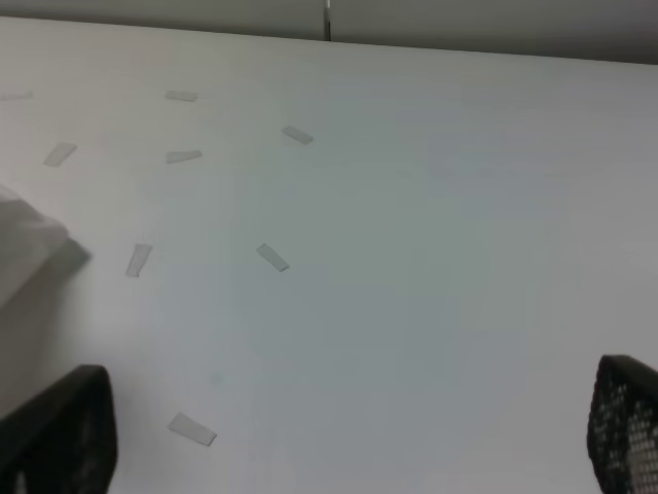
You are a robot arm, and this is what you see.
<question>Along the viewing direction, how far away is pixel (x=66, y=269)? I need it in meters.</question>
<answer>The range from the camera to pixel (x=66, y=269) is 0.460 meters.</answer>
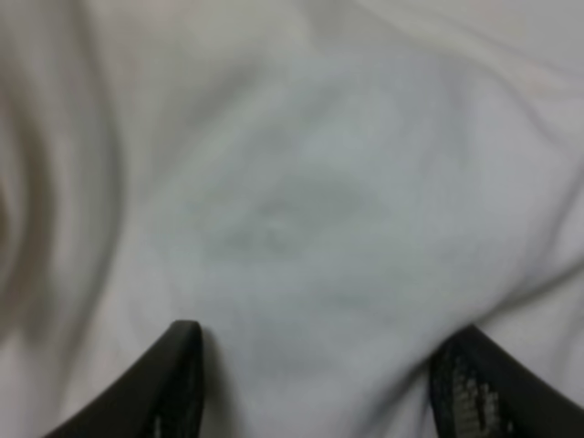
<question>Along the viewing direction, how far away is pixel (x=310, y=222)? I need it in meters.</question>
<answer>The range from the camera to pixel (x=310, y=222) is 0.138 meters.</answer>
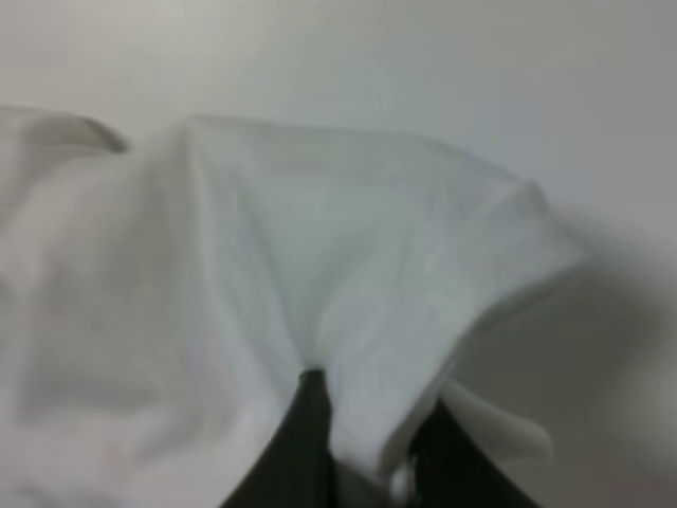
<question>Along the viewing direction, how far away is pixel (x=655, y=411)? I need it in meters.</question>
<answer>The range from the camera to pixel (x=655, y=411) is 0.168 meters.</answer>
